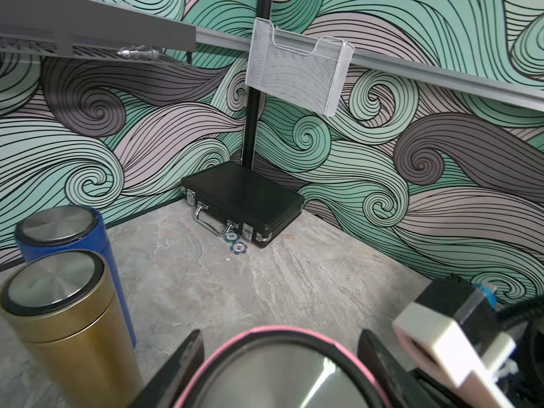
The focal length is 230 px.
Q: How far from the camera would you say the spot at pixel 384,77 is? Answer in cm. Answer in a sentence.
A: Measured from the camera, the spot at pixel 384,77 is 55.0 centimeters away.
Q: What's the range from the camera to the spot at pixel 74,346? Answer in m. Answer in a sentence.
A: The spot at pixel 74,346 appears at a camera distance of 0.184 meters.
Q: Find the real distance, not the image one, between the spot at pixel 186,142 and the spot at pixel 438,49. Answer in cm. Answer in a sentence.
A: Going straight from the spot at pixel 186,142 to the spot at pixel 438,49 covers 64.4 centimeters.
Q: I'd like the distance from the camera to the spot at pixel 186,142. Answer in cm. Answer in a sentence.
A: In camera coordinates, the spot at pixel 186,142 has a depth of 67.3 centimeters.
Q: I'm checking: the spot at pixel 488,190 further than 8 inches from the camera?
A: yes
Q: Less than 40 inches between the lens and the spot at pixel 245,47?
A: yes
